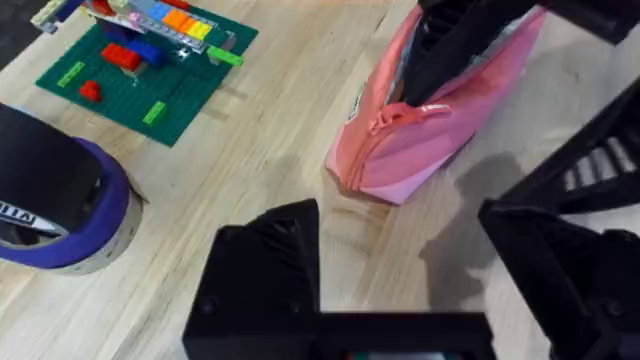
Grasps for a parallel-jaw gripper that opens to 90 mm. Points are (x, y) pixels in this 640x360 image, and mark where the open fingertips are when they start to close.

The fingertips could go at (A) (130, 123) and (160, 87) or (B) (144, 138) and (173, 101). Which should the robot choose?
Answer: B

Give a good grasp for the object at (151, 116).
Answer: [[144, 112], [171, 125]]

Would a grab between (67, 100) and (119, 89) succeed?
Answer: Yes

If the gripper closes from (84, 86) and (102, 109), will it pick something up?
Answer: Yes

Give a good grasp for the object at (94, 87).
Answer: [[69, 83], [122, 109]]

